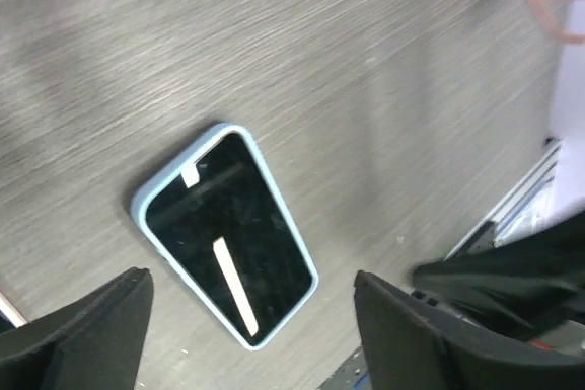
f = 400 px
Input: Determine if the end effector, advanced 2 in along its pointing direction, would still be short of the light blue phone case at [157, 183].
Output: Yes
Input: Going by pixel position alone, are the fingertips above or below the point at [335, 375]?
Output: Above
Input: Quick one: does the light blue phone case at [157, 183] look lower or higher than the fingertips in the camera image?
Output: Higher
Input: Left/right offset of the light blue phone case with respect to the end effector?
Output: 1.9 in left
